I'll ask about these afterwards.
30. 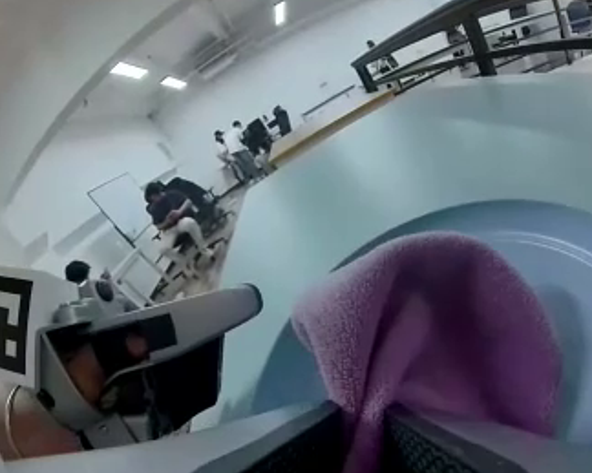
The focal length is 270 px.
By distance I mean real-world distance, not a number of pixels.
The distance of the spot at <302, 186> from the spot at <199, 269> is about 3846 mm.
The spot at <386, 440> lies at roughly 83 mm from the camera.
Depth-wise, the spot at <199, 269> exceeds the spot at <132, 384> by 4013 mm.
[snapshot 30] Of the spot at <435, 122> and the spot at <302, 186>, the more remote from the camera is the spot at <302, 186>.
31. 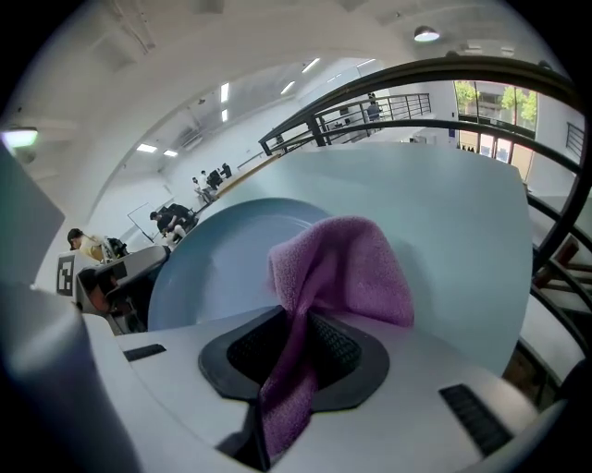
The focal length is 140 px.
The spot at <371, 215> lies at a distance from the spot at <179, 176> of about 7195 mm.
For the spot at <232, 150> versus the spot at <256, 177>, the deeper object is the spot at <232, 150>.
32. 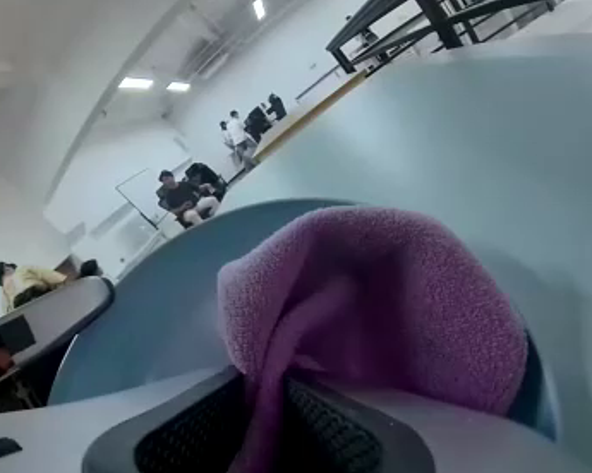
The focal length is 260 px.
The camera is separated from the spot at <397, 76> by 662 mm.
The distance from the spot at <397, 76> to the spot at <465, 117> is 496 mm.
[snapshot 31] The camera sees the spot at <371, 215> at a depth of 200 mm.
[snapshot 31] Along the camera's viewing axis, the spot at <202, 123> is 4304 mm out.
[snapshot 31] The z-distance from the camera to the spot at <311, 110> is 760 mm.
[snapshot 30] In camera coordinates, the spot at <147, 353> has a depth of 161 mm.
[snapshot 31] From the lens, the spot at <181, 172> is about 4569 mm away.
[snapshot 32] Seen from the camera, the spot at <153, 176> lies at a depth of 4613 mm.
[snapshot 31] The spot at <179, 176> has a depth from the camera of 4570 mm.
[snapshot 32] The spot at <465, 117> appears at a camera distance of 282 mm.
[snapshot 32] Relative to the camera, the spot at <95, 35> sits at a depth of 1640 mm.
